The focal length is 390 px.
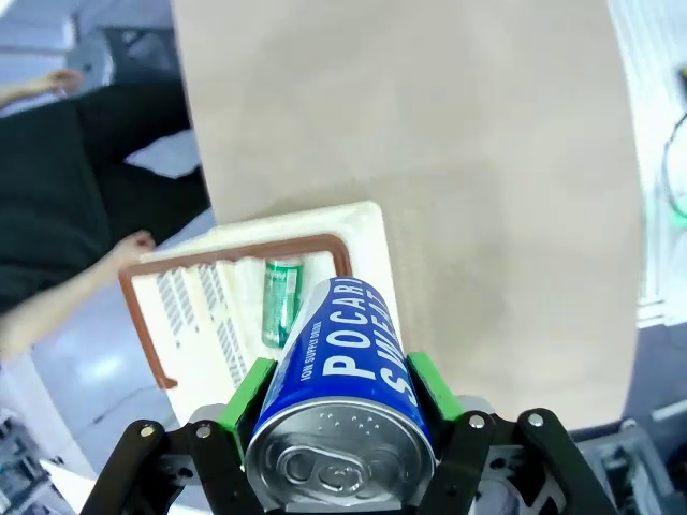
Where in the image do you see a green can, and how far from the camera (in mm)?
[281, 302], 506 mm

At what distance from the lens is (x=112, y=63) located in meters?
0.987

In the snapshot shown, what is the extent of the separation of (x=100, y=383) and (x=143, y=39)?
2007 millimetres

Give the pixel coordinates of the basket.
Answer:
[359,231]

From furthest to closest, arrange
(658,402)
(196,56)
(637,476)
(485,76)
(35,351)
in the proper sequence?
(35,351) > (658,402) > (637,476) > (196,56) > (485,76)

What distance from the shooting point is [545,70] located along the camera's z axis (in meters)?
0.385

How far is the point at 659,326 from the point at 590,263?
1261mm

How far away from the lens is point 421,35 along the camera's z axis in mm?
410

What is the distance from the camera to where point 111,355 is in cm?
195.5

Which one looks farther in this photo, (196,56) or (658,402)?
(658,402)

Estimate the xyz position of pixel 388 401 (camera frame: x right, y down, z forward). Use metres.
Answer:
(0.012, 0.036, 0.097)

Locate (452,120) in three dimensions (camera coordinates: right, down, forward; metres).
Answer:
(0.133, -0.172, 0.434)

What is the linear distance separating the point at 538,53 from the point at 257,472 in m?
0.498

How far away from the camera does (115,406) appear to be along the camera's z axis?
2.095m

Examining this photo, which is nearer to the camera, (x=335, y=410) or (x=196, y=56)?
(x=335, y=410)

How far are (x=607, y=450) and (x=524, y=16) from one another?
1.619m

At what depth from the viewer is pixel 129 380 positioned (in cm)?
197.4

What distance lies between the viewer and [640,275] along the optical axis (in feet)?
1.389

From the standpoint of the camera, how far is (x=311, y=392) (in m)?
0.099
